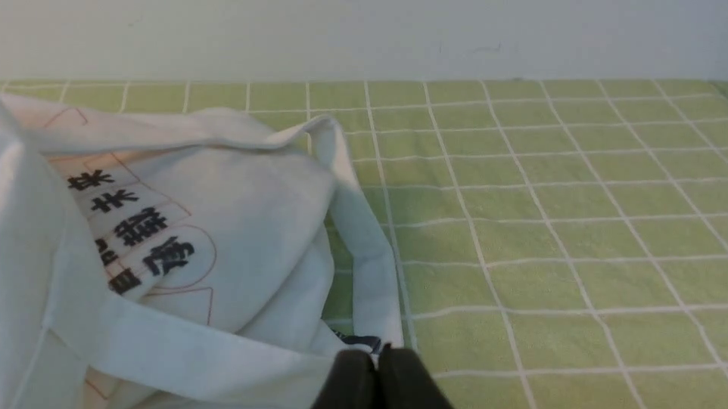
In camera coordinates, the surface at (x=561, y=13) has a depth of 21 inches.
The surface at (x=385, y=380) appears at a camera distance of 4 inches.
The vector from the surface at (x=561, y=13) to the surface at (x=186, y=44) has a length of 12 inches.
The distance from the camera to the surface at (x=343, y=47) is 22 inches.
From the viewpoint of this photo, the surface at (x=186, y=44) is 22 inches away.
The depth of the surface at (x=547, y=66) is 22 inches.
